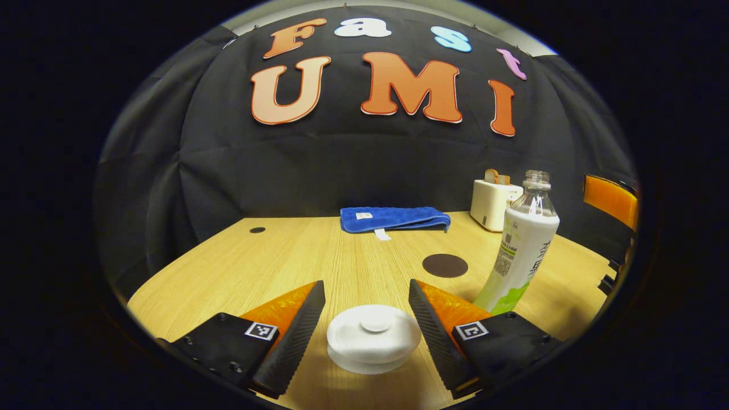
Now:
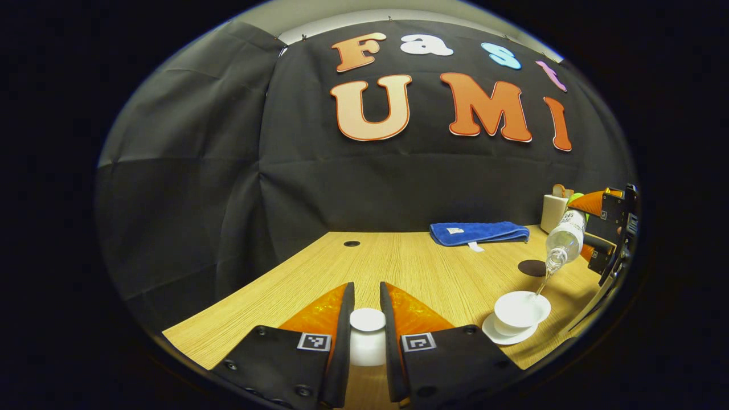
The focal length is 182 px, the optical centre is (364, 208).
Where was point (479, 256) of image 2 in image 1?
[380, 246]
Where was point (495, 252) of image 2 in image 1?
[403, 242]
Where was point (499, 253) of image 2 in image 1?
[407, 243]
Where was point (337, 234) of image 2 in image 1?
[249, 220]
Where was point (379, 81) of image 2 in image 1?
[298, 64]
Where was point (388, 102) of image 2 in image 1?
[301, 84]
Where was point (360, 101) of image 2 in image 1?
[275, 85]
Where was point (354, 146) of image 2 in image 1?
[265, 130]
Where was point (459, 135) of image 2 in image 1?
[371, 114]
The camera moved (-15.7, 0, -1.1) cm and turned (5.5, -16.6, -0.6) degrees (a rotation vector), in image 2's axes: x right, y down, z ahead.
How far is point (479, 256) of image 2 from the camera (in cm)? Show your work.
Match in image 1: (380, 246)
Lens distortion: too large to triangulate
Estimated depth ~ 42.6 cm
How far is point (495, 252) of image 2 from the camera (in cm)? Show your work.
Match in image 1: (403, 242)
Lens distortion: too large to triangulate
Estimated depth ~ 42.5 cm
